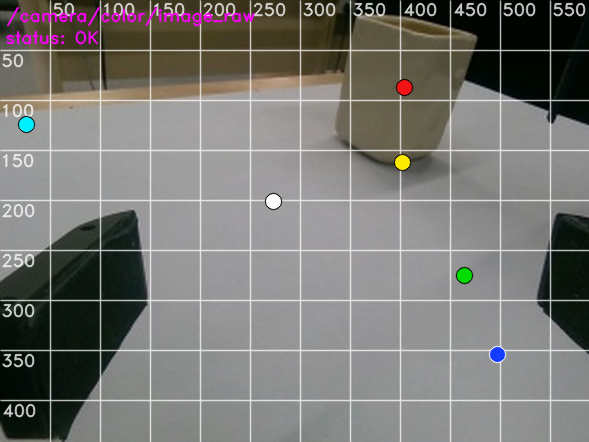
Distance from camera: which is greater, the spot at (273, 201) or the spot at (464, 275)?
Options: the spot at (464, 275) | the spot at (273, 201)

the spot at (273, 201)

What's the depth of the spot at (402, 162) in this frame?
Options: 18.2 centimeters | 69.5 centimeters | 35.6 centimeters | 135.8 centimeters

35.6 centimeters

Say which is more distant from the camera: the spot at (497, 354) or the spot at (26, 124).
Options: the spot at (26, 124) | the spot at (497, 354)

the spot at (26, 124)

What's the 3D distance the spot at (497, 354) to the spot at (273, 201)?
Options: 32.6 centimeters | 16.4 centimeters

16.4 centimeters

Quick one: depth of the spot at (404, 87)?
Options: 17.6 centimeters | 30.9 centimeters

30.9 centimeters

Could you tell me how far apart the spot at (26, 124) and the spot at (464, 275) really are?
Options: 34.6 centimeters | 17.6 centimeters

34.6 centimeters

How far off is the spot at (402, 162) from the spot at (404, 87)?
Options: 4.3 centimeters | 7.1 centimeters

7.1 centimeters

